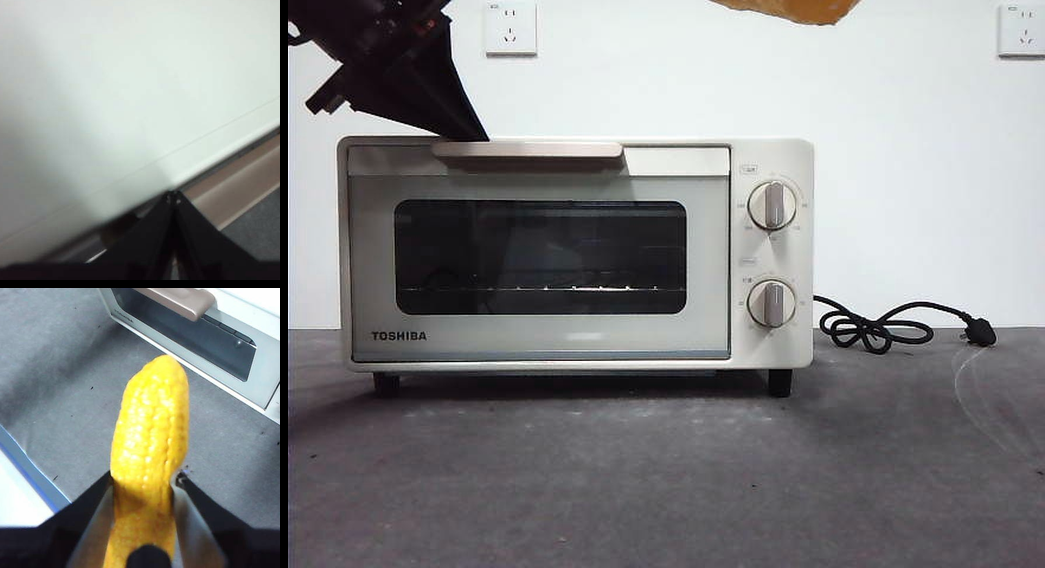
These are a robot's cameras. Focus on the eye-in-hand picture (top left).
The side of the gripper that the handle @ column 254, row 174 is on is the right.
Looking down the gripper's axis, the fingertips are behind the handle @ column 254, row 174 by 3.7 centimeters.
